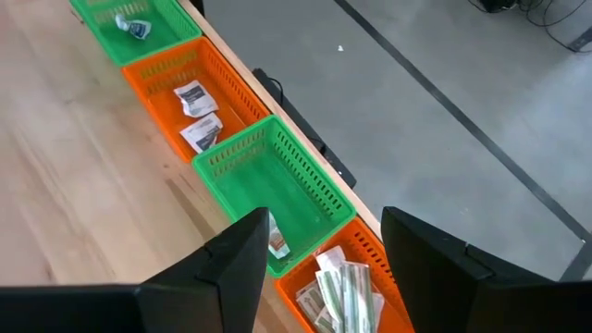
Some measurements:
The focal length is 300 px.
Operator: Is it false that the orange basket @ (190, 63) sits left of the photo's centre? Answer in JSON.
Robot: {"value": "no"}
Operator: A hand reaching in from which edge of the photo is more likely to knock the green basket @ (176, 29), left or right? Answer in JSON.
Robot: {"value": "left"}
